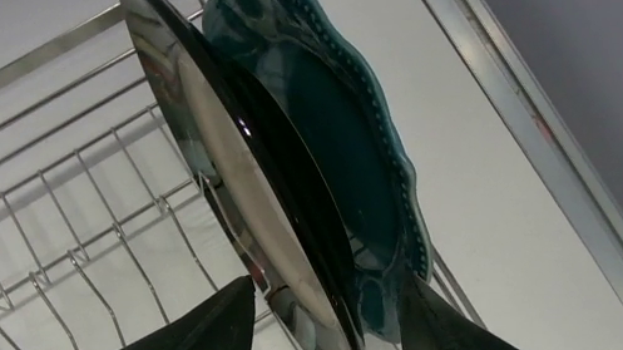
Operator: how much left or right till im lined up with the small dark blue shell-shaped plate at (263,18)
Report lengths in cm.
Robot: 2.9 cm left to line up with the small dark blue shell-shaped plate at (263,18).
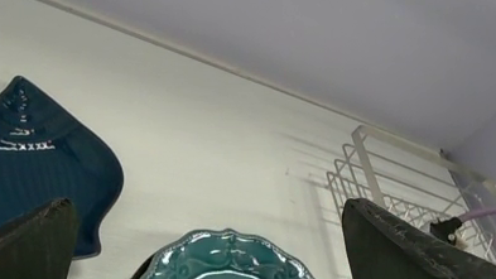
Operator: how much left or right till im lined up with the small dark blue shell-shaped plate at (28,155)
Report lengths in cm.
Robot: 17.9 cm left to line up with the small dark blue shell-shaped plate at (28,155).
